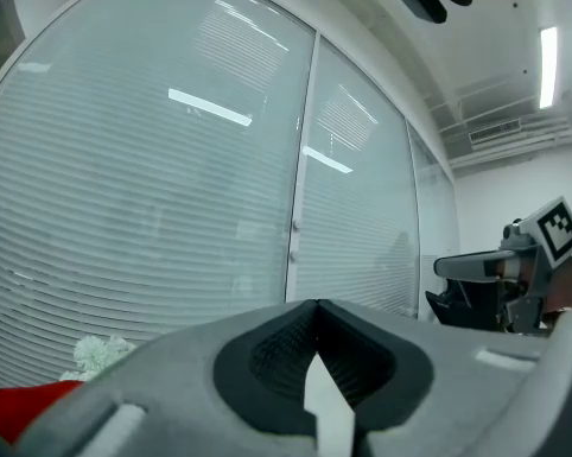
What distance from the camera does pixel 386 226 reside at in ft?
2.744

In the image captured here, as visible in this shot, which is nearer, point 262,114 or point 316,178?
point 262,114

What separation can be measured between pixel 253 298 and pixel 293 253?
0.174 m

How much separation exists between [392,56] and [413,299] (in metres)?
2.528

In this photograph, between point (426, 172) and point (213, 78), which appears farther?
point (426, 172)

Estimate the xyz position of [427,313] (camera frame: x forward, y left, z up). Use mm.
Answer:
(1094, -1106, -728)

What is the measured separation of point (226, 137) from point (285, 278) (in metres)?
0.447

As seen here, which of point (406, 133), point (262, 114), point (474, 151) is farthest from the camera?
point (474, 151)

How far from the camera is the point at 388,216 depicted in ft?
2.802

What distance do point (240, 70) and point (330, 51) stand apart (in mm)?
692

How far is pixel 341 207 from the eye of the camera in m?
0.674

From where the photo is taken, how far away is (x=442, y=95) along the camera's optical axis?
57.35 inches

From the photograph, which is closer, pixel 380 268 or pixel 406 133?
pixel 380 268

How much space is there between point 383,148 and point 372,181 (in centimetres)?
30.1

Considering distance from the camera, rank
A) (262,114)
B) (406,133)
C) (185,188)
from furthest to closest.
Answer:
1. (406,133)
2. (262,114)
3. (185,188)

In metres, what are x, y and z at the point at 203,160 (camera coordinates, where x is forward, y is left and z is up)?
(0.439, 0.220, 0.172)

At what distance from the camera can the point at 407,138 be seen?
44.86 inches

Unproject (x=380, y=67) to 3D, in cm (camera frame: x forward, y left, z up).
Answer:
(102.2, -74.4, 137.7)

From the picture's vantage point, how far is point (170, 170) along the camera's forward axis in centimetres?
39.8

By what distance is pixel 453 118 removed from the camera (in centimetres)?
166.7

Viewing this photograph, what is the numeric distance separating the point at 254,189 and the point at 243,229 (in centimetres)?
11.9

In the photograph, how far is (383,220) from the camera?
0.827 metres

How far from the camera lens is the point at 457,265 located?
0.501 ft
